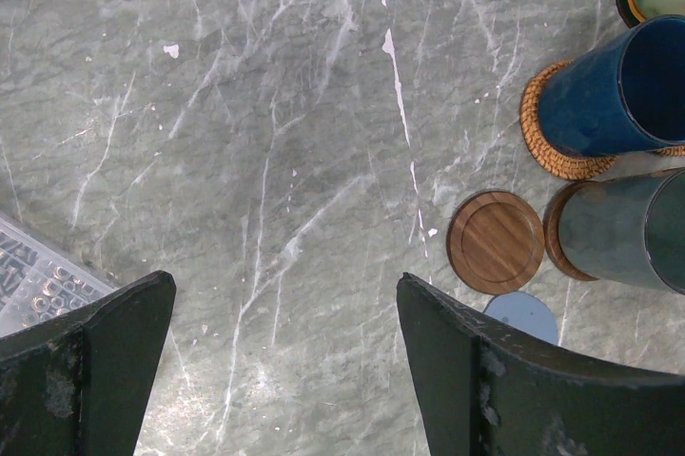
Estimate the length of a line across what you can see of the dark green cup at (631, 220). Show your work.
True size ≈ 8.0 cm
Edge pixels: (631, 177), (631, 284)
Size in the image = 284 - 177 = 107 px
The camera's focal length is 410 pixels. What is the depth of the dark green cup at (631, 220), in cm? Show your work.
Depth = focal length × true size / size in the image = 410 × 8.0 / 107 = 30.7 cm
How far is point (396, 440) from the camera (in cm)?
34.9
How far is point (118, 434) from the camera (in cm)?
10.3
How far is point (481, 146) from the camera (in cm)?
35.8
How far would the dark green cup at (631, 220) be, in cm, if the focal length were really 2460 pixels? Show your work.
Depth = focal length × true size / size in the image = 2460 × 8.0 / 107 = 183.9 cm
